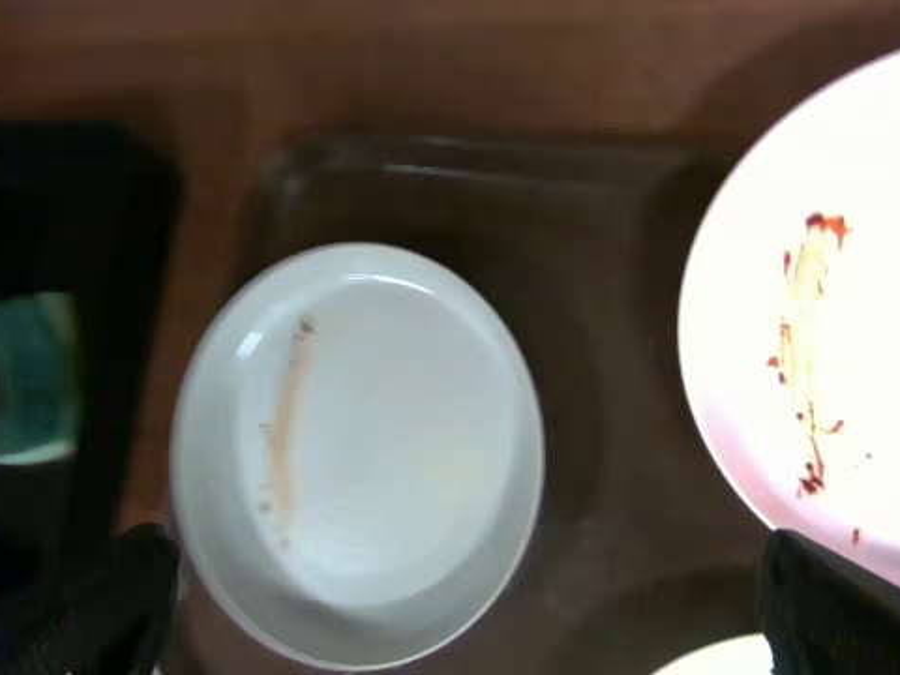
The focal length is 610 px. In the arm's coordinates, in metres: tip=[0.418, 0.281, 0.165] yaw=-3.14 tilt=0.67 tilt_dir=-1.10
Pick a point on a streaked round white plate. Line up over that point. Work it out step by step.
Streaked round white plate: pixel (359, 471)
Spot straight below the gripper: (603, 481)
Error right in the image ≈ -0.114 m
Error up in the image ≈ 0.001 m
Image right, in the arm's axes = (cos(yaw), sin(yaw)) = (cos(-3.14), sin(-3.14)) = (-1.000, -0.002)
Image up, in the arm's axes = (-sin(yaw), cos(yaw)) = (0.002, -1.000)
Move = error right × image right + error up × image up = -0.114 × (-1.000, -0.002) + 0.001 × (0.002, -1.000) = (0.114, -0.001) m
Goal = tip + move = (0.418, 0.281) + (0.114, -0.001) = (0.532, 0.280) m
Length of the move = √(0.114² + (-0.001)²) = 0.114 m
Already lined up (within 0.02 m)? 0.114 ≥ 0.02, so no
